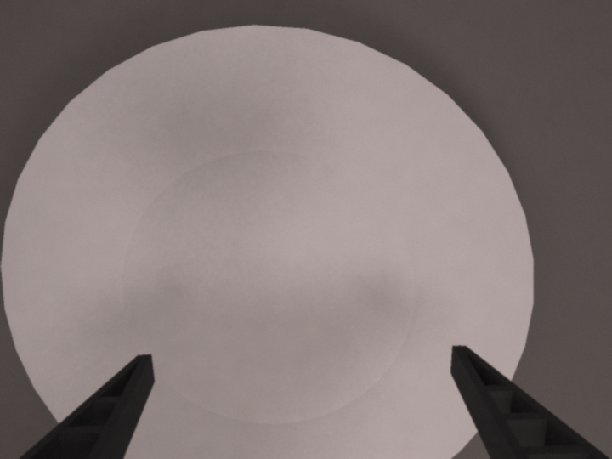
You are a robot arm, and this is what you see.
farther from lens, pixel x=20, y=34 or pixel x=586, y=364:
Pixel x=586, y=364.
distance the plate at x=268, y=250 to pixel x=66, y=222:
9.8 cm.
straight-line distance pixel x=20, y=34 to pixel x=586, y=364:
32.6 cm.
